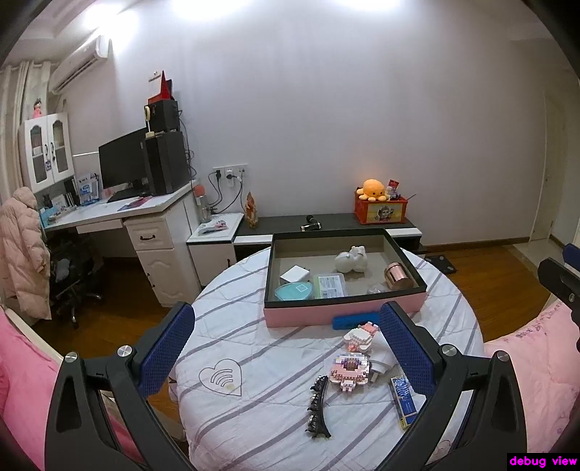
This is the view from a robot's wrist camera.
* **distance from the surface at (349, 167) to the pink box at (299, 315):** 1.31 metres.
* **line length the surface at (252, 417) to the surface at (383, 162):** 1.58 metres.
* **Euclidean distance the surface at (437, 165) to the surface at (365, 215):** 0.79 metres.
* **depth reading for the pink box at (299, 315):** 0.34 metres.
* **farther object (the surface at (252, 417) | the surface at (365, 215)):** The surface at (365, 215).
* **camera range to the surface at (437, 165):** 1.36 metres.
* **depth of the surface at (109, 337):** 1.05 metres.
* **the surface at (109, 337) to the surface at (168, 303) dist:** 0.54 metres.
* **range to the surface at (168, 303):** 1.32 metres.
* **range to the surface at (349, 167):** 1.42 metres.
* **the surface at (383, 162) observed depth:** 1.39 metres.
